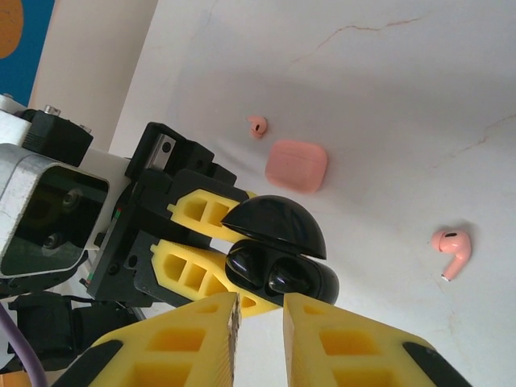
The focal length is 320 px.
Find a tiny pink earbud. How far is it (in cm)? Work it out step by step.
Pixel: (259, 122)
Edge pixels: (255, 116), (261, 136)
Size in the image = sqrt((261 - 255)^2 + (136 - 116)^2) = 21 px
Real size ≈ 2.2 cm
Depth = focal length * real size / size in the image = 320 * 2.2 / 21 = 33.5 cm
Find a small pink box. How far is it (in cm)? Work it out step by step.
Pixel: (296, 163)
Edge pixels: (290, 188), (303, 142)
Size in the image = sqrt((303 - 290)^2 + (188 - 142)^2) = 48 px
Real size ≈ 4.2 cm
Depth = focal length * real size / size in the image = 320 * 4.2 / 48 = 28.0 cm
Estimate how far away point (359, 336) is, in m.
0.069
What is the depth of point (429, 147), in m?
0.222
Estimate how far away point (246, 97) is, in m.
0.358
